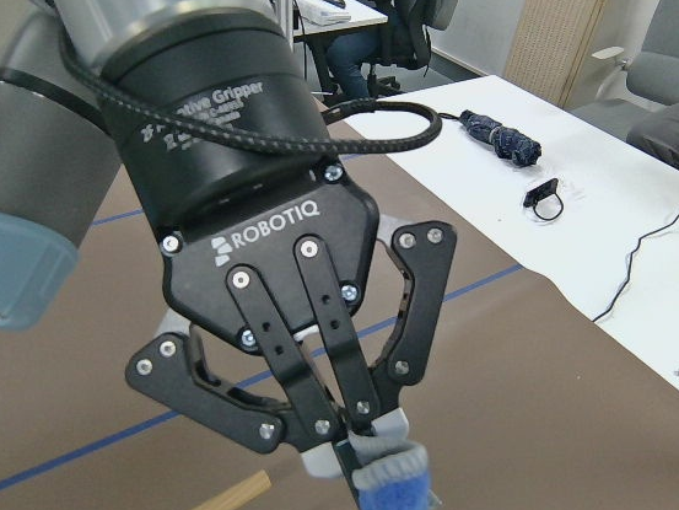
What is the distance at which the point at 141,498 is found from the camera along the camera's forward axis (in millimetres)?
578

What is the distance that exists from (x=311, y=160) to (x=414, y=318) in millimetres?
67

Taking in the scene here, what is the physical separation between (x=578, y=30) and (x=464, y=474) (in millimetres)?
2425

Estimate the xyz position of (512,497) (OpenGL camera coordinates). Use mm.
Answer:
(177, -248, -585)

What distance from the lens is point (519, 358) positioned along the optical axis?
72.8 centimetres

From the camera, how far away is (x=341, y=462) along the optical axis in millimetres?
196

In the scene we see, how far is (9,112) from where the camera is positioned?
0.28 meters

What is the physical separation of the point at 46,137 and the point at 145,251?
61.5 centimetres

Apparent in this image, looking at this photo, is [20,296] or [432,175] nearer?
[20,296]

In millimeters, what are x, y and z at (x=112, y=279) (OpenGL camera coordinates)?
(-330, -35, -833)

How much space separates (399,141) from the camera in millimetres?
223

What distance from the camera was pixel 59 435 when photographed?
0.63 meters

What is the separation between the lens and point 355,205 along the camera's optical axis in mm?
206

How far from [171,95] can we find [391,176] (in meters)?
0.89

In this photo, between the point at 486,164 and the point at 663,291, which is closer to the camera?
the point at 663,291

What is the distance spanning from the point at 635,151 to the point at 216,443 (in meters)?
1.25

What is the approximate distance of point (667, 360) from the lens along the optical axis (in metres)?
0.87

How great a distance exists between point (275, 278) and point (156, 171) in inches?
2.16

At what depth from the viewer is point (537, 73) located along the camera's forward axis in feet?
9.07

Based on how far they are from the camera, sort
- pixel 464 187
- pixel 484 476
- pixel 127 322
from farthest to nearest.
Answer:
pixel 464 187, pixel 127 322, pixel 484 476

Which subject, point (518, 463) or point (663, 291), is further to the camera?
point (663, 291)

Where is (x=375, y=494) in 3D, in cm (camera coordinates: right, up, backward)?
(1.1, -7.1, -16.9)

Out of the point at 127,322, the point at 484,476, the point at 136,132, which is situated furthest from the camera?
the point at 127,322
